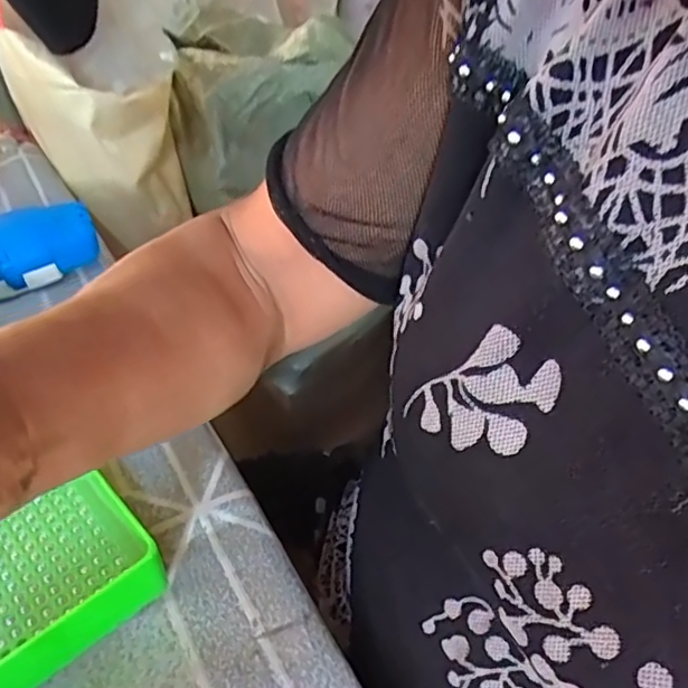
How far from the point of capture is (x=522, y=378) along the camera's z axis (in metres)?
0.197

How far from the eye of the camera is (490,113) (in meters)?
0.211

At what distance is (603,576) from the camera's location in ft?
0.579

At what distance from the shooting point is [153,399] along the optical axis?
0.244 metres

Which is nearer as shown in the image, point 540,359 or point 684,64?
point 684,64

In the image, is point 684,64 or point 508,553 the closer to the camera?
point 684,64

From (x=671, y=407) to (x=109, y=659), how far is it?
229 mm

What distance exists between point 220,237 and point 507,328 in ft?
0.569

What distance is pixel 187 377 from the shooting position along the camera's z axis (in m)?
0.259

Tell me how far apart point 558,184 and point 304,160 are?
0.387 feet

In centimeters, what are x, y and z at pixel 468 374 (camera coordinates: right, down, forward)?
(3.9, 1.0, 20.6)

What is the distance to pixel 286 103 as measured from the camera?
0.600 meters

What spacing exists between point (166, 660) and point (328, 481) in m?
0.217

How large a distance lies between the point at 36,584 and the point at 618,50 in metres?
0.287

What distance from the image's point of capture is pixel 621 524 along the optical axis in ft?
0.577

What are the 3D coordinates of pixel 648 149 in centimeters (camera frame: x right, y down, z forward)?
(7.6, -4.8, 17.2)

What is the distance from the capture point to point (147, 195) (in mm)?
551

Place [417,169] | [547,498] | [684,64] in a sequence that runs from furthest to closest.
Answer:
[417,169], [547,498], [684,64]

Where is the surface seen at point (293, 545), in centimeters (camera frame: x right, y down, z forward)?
(-3.5, 13.9, 43.5)

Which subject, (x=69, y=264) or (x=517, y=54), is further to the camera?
(x=69, y=264)

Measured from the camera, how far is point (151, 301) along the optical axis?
0.848ft

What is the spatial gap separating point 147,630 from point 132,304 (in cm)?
13.8

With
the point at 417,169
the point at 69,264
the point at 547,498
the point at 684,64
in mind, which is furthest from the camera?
the point at 69,264
